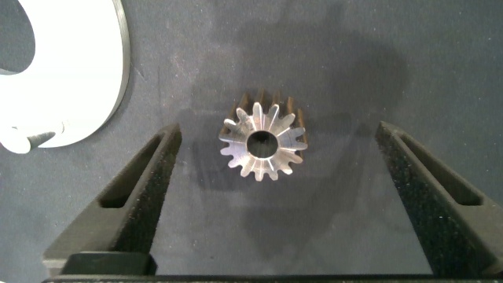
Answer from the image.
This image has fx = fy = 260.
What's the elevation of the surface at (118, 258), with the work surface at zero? Measured up from the work surface, the surface at (118, 258) is at 9.4cm.
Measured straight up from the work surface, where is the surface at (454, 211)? The surface at (454, 211) is 7.1cm above the work surface.
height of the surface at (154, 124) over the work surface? Measured up from the work surface, the surface at (154, 124) is at 0.0cm.
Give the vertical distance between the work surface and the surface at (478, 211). The surface at (478, 211) is 7.0cm above the work surface.
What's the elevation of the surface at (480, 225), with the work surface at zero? Relative to the work surface, the height of the surface at (480, 225) is 7.6cm.
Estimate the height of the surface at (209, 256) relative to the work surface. Measured up from the work surface, the surface at (209, 256) is at 0.0cm.
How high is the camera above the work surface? The camera is 13.3cm above the work surface.
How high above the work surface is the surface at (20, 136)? Relative to the work surface, the height of the surface at (20, 136) is 2.9cm.
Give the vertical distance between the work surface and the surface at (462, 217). Measured up from the work surface, the surface at (462, 217) is at 7.3cm.
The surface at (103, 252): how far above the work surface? Relative to the work surface, the height of the surface at (103, 252) is 9.4cm.
